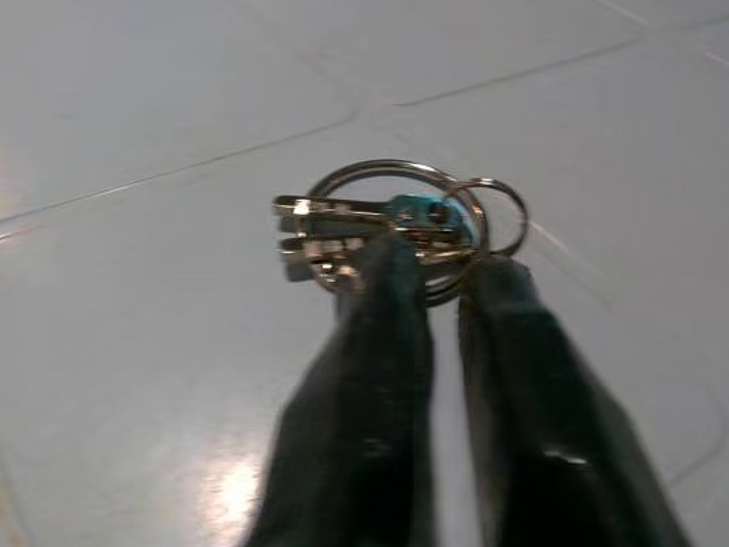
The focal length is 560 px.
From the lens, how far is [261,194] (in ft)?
0.444

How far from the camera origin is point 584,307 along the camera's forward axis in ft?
0.386

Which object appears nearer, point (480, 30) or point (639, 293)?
point (639, 293)

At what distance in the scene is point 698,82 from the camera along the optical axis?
0.616 ft

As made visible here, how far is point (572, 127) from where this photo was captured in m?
0.164

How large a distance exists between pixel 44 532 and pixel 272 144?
100 mm

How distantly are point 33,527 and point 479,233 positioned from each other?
0.101 metres

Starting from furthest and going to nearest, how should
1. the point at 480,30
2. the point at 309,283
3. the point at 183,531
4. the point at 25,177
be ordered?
1. the point at 480,30
2. the point at 25,177
3. the point at 309,283
4. the point at 183,531

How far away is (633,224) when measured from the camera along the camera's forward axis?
13.6cm

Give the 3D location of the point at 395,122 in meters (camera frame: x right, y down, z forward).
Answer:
(0.009, -0.044, 0.159)

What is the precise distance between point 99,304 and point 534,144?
0.390 feet

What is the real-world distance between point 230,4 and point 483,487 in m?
0.192

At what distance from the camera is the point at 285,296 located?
4.57 inches

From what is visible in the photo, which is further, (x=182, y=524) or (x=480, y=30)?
(x=480, y=30)

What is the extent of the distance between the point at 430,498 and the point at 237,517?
3.0cm

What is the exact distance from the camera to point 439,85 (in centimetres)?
17.4

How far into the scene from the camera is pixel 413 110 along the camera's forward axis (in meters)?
0.164

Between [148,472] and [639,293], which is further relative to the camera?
[639,293]

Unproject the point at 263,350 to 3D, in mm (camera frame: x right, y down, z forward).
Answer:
(-19, 15, 107)

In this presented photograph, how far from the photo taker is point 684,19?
21.8cm

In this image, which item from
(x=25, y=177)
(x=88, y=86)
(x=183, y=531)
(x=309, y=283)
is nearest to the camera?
(x=183, y=531)

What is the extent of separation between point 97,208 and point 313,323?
63mm

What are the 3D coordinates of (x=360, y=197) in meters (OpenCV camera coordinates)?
(-0.001, -0.018, 0.134)
